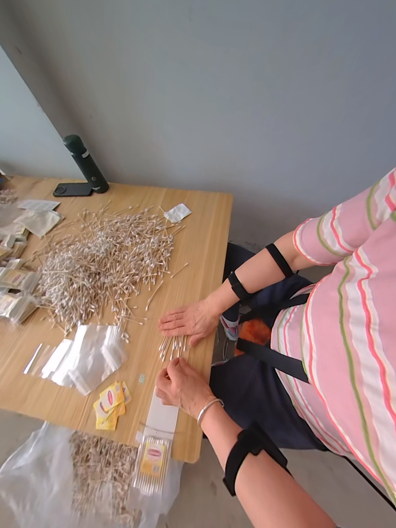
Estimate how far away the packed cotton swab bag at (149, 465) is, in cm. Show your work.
Edge pixels: (157, 437), (146, 495)
Actual size ~ 11.3 cm
Size in the image = sqrt((157 - 146)**2 + (495 - 437)**2) = 59 px
Focal length ~ 170 px
Depth = focal length * actual size / size in the image = 170 * 11.3 / 59 = 32.6 cm
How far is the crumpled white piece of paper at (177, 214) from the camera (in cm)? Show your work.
Edge pixels: (167, 219), (187, 207)
Actual size ~ 8.4 cm
Size in the image = sqrt((187 - 167)**2 + (219 - 207)**2) = 23 px
Depth = focal length * actual size / size in the image = 170 * 8.4 / 23 = 62.1 cm
